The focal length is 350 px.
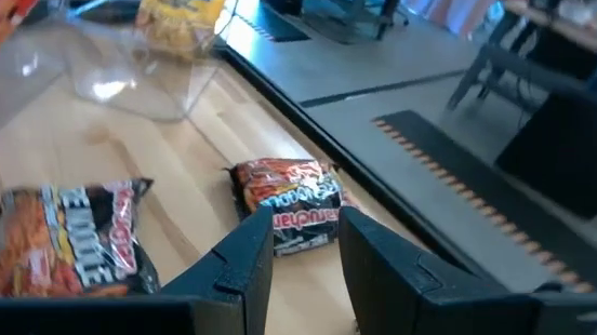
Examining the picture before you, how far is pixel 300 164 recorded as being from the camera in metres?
0.39

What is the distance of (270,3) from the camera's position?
3513 millimetres

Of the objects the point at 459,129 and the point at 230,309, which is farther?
the point at 459,129

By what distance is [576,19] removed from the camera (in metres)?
2.17

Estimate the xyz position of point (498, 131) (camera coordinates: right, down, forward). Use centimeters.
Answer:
(147.9, -26.9, 270.1)

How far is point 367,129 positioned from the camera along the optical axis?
7.277 ft

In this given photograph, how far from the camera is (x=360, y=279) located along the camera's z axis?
9.0cm

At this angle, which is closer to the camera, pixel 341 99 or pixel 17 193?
pixel 17 193

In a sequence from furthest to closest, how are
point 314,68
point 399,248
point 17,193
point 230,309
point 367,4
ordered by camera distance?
point 367,4
point 314,68
point 17,193
point 399,248
point 230,309

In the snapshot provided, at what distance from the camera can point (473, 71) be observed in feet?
8.95

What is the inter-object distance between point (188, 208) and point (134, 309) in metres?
0.33

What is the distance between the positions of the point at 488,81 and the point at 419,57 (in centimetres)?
86.7

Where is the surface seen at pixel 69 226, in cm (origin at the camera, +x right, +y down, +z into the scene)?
(-16.4, 4.2, 24.3)

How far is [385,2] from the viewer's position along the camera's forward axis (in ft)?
11.44

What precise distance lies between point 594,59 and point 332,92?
5.484ft

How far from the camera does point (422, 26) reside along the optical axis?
14.560ft

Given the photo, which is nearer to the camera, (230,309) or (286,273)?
(230,309)

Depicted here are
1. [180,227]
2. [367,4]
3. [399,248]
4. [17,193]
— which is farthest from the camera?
[367,4]

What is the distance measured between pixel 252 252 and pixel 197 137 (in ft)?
1.25

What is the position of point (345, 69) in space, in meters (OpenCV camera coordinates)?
(0.367, -0.772, 2.823)

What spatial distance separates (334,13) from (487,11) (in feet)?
5.87

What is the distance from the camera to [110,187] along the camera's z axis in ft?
0.92

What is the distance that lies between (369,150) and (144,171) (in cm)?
175.8
